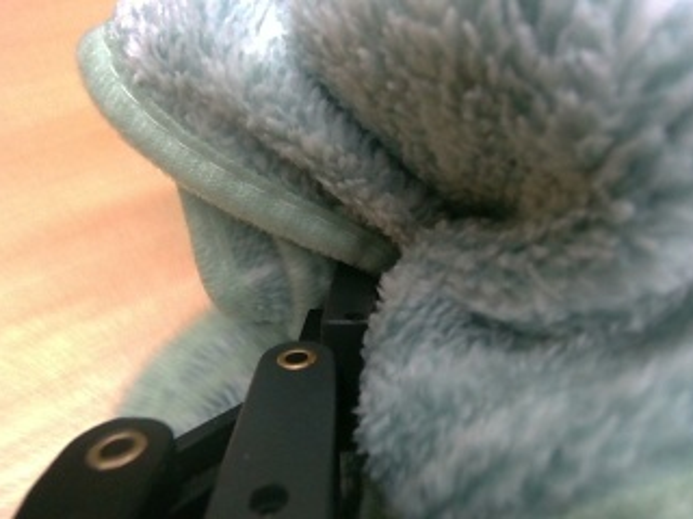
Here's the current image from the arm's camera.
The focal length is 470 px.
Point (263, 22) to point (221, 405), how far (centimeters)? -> 7.5
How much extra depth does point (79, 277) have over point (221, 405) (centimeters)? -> 2.6
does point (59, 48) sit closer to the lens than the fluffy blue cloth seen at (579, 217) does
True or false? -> False
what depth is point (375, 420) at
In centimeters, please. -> 7.5
